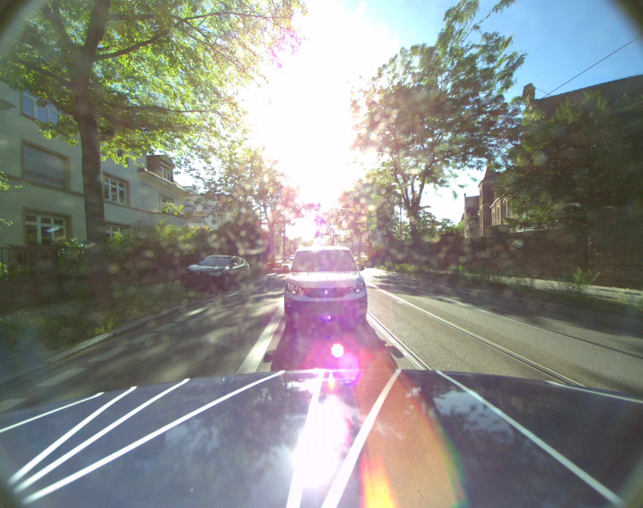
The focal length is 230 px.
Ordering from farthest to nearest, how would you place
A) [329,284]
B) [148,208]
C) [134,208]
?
1. [148,208]
2. [134,208]
3. [329,284]

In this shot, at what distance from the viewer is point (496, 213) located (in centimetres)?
4611

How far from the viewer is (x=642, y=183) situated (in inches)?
445

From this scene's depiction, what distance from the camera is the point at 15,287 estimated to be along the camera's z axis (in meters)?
6.25

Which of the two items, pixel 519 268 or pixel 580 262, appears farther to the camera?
pixel 519 268

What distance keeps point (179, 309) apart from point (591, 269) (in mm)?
14443

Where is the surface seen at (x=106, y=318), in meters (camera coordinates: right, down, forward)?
(-5.01, 1.44, 5.23)

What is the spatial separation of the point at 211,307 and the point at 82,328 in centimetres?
322

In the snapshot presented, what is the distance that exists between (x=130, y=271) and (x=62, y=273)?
112 inches

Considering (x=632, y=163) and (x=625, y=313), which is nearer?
(x=625, y=313)

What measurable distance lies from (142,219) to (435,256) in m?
23.9

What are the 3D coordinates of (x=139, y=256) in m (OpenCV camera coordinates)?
(-8.86, -0.03, 10.89)

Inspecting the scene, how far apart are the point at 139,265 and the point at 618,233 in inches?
762

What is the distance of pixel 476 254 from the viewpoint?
14295 mm

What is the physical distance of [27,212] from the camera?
1058cm

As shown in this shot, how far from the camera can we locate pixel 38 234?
43.1ft

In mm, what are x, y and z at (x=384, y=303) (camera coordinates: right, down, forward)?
(2064, 1553, 7506)

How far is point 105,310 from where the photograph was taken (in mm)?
5359

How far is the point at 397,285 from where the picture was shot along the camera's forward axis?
11607 mm

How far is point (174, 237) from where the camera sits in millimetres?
17969

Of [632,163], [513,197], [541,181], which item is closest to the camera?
[632,163]

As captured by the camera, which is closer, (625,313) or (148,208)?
(625,313)

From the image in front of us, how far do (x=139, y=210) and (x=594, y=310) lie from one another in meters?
24.4
